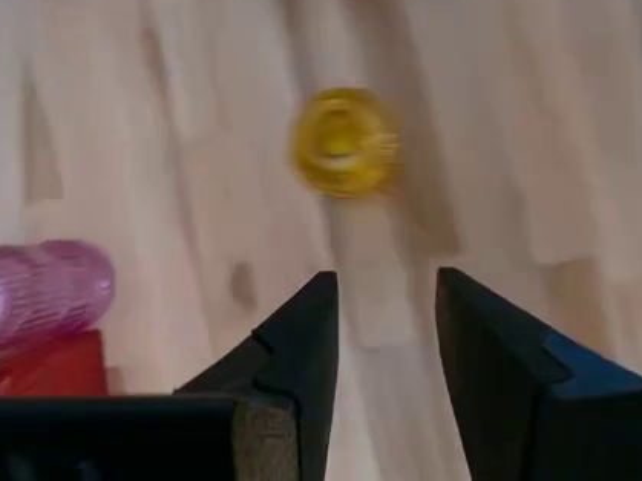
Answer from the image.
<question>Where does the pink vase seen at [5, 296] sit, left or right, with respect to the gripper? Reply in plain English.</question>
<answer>The side of the gripper that the pink vase seen at [5, 296] is on is the left.</answer>
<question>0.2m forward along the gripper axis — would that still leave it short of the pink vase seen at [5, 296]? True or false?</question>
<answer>false</answer>
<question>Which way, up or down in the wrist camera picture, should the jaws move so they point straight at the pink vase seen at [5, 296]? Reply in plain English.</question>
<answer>For the fingers to point right at the pink vase seen at [5, 296], the wrist-cam view says move down.</answer>
